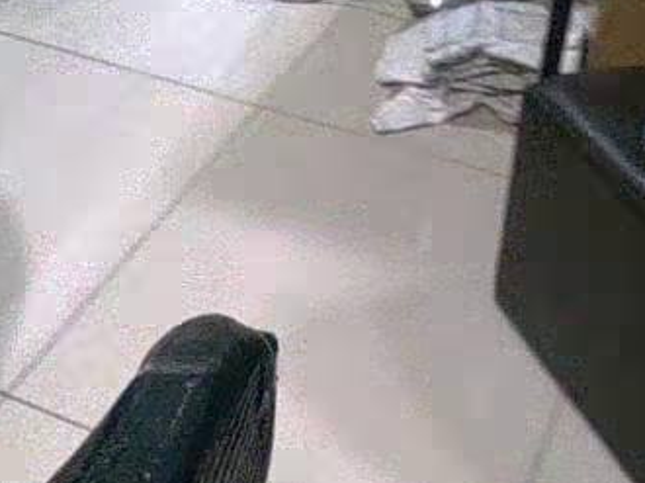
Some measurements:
Seen from the camera, the surface at <430, 462> lies at a depth of 31.1 in.
Between the surface at <24, 288> and the surface at <589, 130>, the distance is 26.8 in.
By my estimate, the surface at <24, 288> is 38.9 in from the camera.
